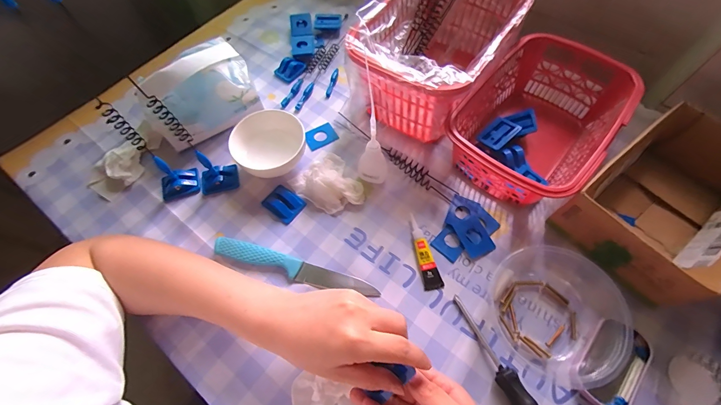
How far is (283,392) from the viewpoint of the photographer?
11.69 inches

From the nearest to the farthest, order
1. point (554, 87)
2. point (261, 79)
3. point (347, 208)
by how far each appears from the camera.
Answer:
point (347, 208)
point (554, 87)
point (261, 79)

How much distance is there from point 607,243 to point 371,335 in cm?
24.7

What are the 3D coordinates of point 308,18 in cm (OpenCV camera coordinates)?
(-8.7, -30.4, 52.5)

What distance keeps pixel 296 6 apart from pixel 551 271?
0.574 metres

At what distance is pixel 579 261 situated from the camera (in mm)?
334

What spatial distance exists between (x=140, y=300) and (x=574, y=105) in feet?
1.784

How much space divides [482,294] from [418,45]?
1.105ft

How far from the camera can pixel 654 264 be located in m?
0.277

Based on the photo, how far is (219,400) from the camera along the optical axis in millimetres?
294

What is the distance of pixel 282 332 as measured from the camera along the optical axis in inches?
9.74

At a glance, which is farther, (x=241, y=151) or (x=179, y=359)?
(x=241, y=151)

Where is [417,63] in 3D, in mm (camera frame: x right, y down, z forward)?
(62, -151, 344)

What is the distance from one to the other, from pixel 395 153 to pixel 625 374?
1.042ft

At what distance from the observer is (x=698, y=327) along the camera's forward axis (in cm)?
30.1

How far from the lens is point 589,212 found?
0.301m

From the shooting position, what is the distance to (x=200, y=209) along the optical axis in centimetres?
38.4

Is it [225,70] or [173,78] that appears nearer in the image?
[173,78]

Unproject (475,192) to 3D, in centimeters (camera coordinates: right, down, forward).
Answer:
(13.9, -1.2, 38.6)

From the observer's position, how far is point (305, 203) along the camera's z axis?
382 millimetres

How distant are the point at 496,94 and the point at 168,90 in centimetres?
40.5

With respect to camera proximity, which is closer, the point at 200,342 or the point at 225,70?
the point at 200,342

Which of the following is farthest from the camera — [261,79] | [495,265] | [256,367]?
[261,79]
